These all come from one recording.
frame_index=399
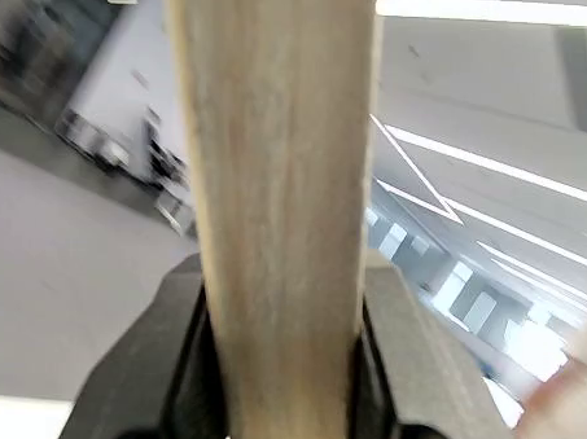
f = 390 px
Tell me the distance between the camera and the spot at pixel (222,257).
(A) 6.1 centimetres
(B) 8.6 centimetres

(A)

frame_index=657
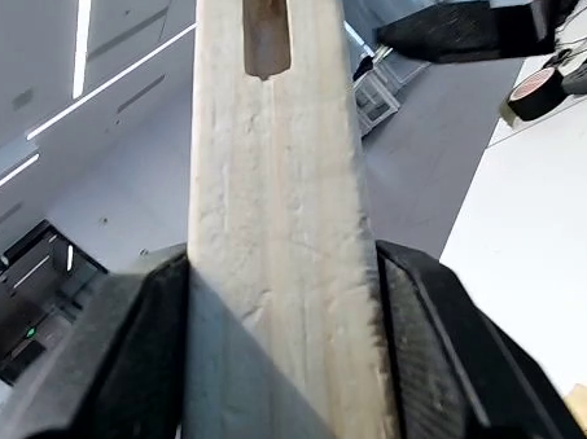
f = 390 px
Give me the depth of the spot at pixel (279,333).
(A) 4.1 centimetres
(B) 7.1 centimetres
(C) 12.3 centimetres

(B)

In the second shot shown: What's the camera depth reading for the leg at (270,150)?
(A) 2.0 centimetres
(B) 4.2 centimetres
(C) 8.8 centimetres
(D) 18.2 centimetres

(C)

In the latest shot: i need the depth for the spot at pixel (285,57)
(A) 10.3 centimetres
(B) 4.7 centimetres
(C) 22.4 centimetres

(A)

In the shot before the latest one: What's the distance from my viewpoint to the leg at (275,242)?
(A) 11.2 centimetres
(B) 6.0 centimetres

(B)

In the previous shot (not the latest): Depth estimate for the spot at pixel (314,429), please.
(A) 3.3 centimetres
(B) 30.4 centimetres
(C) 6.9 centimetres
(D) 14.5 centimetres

(C)

